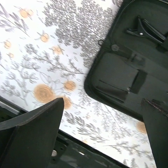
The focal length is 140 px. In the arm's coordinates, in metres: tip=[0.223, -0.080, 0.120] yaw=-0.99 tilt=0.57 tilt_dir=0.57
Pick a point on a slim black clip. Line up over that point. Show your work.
Slim black clip: at (165, 40)
Where the gripper would land: (102, 77)
Error right in the image ≈ 0.102 m
Error up in the image ≈ 0.066 m
Image right, in the arm's axes = (cos(yaw), sin(yaw)) = (cos(-0.99), sin(-0.99)) = (0.549, -0.836)
Image up, in the arm's axes = (-sin(yaw), cos(yaw)) = (0.836, 0.549)
Move = error right * image right + error up * image up = 0.102 * (0.549, -0.836) + 0.066 * (0.836, 0.549) = (0.111, -0.049) m
Target = tip + move = (0.223, -0.080) + (0.111, -0.049) = (0.334, -0.129) m
Length of the move = sqrt(0.111^2 + (-0.049)^2) = 0.121 m
Lined up before moving (within 0.02 m)? 0.121 >= 0.02, so no
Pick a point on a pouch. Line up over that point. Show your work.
Pouch: at (117, 73)
Where the gripper would land: (102, 77)
Error right in the image ≈ 0.025 m
Error up in the image ≈ 0.007 m
Image right, in the arm's axes = (cos(yaw), sin(yaw)) = (cos(-0.99), sin(-0.99)) = (0.549, -0.836)
Image up, in the arm's axes = (-sin(yaw), cos(yaw)) = (0.836, 0.549)
Move = error right * image right + error up * image up = 0.025 * (0.549, -0.836) + 0.007 * (0.836, 0.549) = (0.020, -0.017) m
Target = tip + move = (0.223, -0.080) + (0.020, -0.017) = (0.243, -0.097) m
Length of the move = sqrt(0.020^2 + (-0.017)^2) = 0.026 m
Lined up before moving (within 0.02 m)? 0.026 >= 0.02, so no
